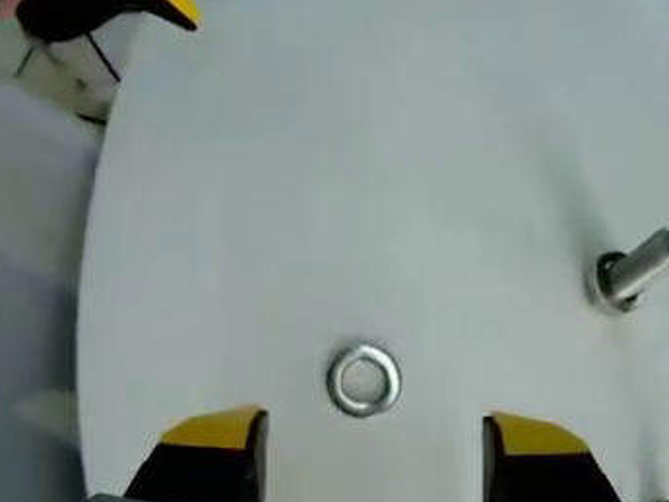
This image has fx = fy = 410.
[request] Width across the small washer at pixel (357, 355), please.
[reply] 34 millimeters
